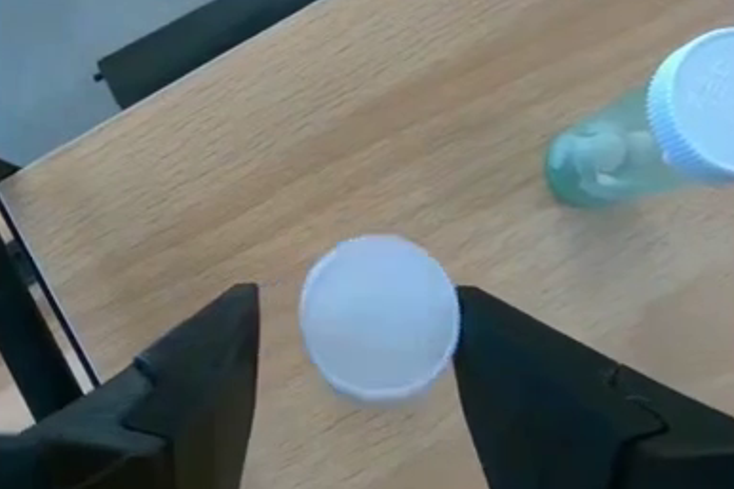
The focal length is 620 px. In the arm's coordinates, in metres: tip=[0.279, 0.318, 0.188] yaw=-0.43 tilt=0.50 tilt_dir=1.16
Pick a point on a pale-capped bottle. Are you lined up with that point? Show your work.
Pale-capped bottle: at (379, 316)
Where the gripper would land: (367, 316)
Gap right in the picture ≈ 0.002 m
Gap up in the picture ≈ 0.000 m
Picture right, in the arm's axes = (cos(yaw), sin(yaw)) = (cos(-0.43), sin(-0.43)) = (0.909, -0.417)
Picture up, in the arm's axes = (-sin(yaw), cos(yaw)) = (0.417, 0.909)
Move = gap right · picture right + gap up · picture up = 0.002 · (0.909, -0.417) + 0.000 · (0.417, 0.909) = (0.002, -0.001) m
Target = tip + move = (0.279, 0.318) + (0.002, -0.001) = (0.281, 0.317) m
Distance to move = √(0.002² + (-0.001)²) = 0.002 m
Lined up (within 0.02 m)? 0.002 < 0.02, so yes
